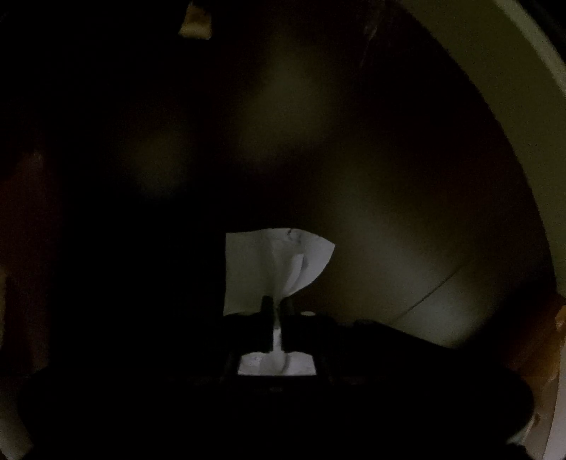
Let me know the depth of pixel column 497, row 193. approximately 18.2cm
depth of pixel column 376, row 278 approximately 19.9cm
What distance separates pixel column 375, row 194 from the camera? approximately 19.2cm
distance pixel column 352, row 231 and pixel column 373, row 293 approximately 5.4cm
